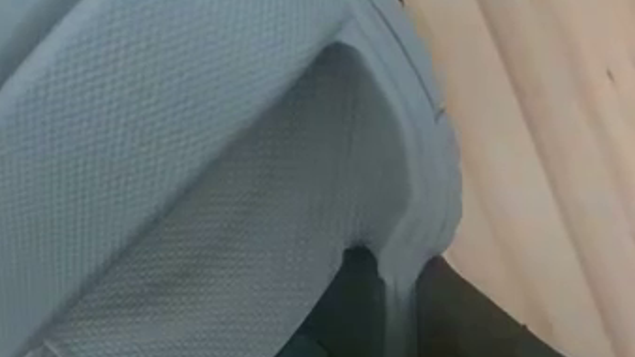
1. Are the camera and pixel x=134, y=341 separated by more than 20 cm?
No.
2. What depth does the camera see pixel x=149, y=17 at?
About 11.1 cm.
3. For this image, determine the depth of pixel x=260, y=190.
About 14.7 cm.
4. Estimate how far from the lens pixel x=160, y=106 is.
About 11.6 cm.
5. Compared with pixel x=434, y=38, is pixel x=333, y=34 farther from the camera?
No.
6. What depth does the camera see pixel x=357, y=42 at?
About 11.5 cm.
